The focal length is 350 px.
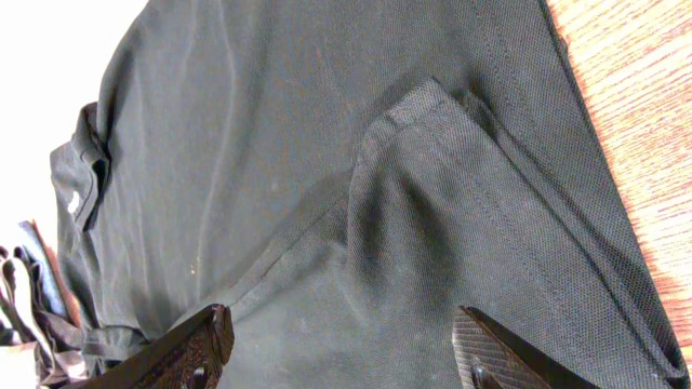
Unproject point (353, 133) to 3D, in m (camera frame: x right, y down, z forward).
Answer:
(0.005, -0.031, 0.179)

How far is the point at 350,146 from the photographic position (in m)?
0.181

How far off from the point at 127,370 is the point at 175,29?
10.35 inches

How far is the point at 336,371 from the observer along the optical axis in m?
0.215

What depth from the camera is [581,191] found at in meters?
0.126

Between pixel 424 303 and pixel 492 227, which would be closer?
pixel 492 227

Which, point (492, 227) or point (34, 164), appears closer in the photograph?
point (492, 227)

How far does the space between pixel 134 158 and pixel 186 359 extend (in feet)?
1.025

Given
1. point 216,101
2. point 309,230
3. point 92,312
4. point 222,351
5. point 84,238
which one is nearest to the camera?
point 222,351

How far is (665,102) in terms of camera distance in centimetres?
10.9

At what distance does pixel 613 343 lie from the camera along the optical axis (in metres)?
0.127

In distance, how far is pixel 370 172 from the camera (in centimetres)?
17.6

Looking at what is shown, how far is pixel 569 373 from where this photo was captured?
0.196 ft

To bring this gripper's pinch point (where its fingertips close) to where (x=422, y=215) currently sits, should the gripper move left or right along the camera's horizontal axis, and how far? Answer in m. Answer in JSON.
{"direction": "right", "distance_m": 0.037}

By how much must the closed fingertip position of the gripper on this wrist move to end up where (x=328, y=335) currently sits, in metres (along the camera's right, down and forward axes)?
(-0.009, 0.052, 0.119)

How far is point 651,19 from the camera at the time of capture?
0.108 metres

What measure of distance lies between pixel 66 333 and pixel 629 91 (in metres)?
0.731

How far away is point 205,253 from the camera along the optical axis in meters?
0.281

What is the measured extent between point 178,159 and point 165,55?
3.15 inches

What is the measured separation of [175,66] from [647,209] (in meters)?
0.289

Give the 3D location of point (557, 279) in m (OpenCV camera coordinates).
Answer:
(0.083, 0.033, 0.135)

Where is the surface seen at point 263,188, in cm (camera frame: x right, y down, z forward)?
(-5.1, -0.3, 22.7)

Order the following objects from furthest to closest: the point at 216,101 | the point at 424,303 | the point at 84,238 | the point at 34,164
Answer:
the point at 34,164 → the point at 84,238 → the point at 216,101 → the point at 424,303

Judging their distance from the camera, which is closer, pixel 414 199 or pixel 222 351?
pixel 222 351

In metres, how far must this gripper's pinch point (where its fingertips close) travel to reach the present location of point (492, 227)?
0.084

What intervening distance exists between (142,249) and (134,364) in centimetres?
33.5

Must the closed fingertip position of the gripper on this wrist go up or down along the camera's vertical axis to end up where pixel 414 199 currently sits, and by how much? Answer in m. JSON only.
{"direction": "up", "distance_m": 0.032}
